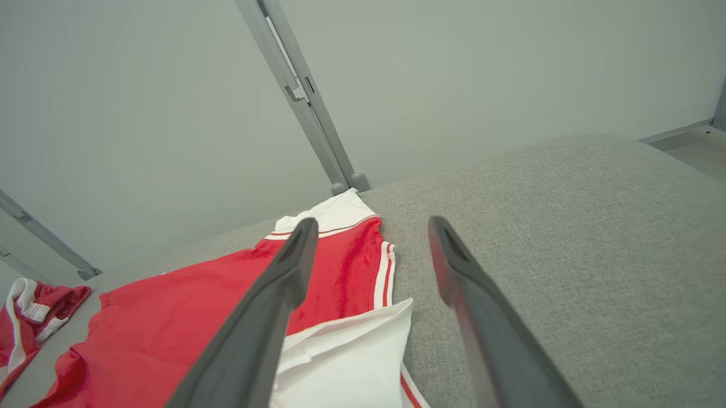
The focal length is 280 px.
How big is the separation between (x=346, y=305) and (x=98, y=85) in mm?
756

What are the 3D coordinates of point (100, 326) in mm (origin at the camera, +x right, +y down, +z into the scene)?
(-338, 159, 342)

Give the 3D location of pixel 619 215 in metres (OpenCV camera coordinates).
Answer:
(0.215, 0.010, 0.228)

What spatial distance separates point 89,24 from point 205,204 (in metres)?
0.453

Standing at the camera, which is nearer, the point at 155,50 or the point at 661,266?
the point at 661,266

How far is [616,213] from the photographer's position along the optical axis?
0.756 feet

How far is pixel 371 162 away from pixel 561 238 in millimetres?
525

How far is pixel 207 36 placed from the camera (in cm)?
53.6

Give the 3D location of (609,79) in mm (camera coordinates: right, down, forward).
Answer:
(546, -276, 596)

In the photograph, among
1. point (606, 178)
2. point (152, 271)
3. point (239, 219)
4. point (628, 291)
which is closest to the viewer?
point (628, 291)

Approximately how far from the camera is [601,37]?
1.799ft

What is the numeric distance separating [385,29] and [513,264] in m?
0.511

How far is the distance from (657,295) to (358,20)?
0.584 metres

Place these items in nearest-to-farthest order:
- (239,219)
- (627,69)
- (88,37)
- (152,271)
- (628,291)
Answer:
(628,291) → (152,271) → (88,37) → (627,69) → (239,219)

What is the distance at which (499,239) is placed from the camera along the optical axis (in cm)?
24.7

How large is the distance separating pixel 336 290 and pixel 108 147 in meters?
0.779

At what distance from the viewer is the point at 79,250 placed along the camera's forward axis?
34.90 inches

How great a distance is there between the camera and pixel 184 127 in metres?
0.644

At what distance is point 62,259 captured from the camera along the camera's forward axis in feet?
2.917

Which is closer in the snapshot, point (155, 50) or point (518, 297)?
point (518, 297)

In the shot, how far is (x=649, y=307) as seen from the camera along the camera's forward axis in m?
0.167

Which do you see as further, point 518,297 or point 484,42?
point 484,42

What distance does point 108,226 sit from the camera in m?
0.826
